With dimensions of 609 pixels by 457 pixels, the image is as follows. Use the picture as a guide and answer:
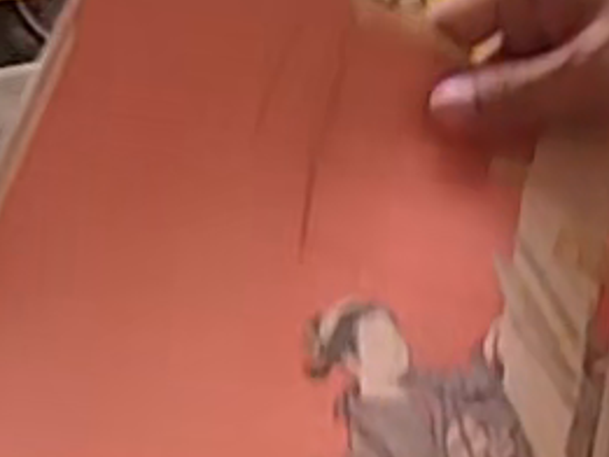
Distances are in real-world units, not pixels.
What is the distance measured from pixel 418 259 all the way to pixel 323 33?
83 mm

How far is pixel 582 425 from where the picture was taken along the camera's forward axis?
17.43 inches

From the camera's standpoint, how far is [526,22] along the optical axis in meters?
0.48

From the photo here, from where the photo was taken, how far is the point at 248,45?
0.46 m

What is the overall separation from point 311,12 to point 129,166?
0.08 meters

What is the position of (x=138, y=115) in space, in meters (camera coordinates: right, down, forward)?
(-0.053, -0.036, 0.451)

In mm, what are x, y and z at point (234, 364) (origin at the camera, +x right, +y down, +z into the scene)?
(-22, 43, 439)

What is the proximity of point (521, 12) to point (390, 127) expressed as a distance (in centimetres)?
6.1

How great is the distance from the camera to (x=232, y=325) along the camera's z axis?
1.455 feet

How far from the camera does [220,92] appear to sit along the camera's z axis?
0.46 meters

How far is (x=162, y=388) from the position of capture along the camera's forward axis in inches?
16.95

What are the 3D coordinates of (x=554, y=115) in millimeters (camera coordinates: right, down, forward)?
(86, -39, 475)

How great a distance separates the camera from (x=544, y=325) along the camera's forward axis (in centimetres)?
45.1

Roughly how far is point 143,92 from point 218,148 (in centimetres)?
3.0

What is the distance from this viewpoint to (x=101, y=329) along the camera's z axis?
0.43 m

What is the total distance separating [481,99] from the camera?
18.67 inches
